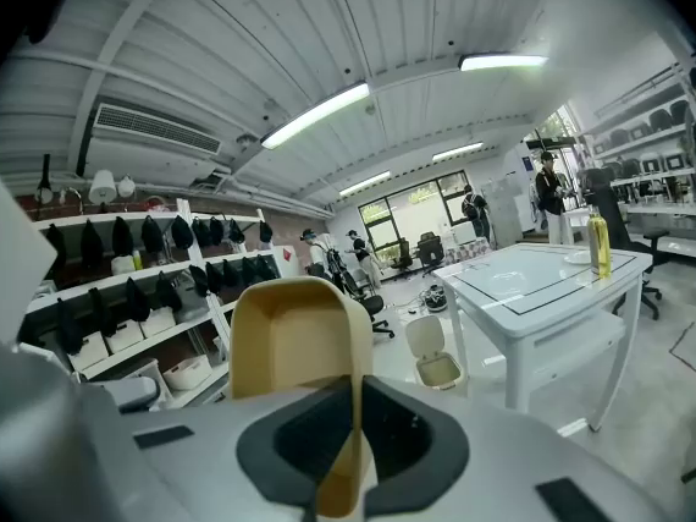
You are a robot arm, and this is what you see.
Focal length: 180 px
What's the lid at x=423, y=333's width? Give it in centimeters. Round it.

19 cm

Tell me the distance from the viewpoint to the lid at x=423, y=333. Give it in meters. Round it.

0.92 m

